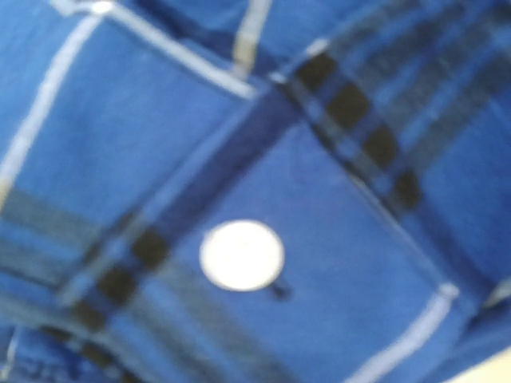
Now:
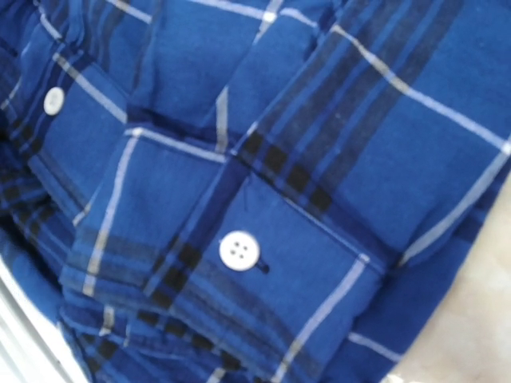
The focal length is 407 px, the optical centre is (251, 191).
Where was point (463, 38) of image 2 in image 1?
out of view
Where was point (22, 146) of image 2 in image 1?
out of view
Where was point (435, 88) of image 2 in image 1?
out of view
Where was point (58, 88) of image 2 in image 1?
out of view
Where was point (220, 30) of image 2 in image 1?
out of view
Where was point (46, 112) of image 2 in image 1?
out of view
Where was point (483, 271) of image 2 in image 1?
out of view
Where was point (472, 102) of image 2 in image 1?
out of view
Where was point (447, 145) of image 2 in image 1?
out of view
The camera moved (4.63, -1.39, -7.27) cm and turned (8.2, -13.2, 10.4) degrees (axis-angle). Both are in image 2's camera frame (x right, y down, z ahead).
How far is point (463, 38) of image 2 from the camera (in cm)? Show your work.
Same point in image 1: out of view, so can't triangulate
Depth ≈ 12.0 cm
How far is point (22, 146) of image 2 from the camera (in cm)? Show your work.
Same point in image 1: out of view, so can't triangulate
Depth ≈ 18.9 cm
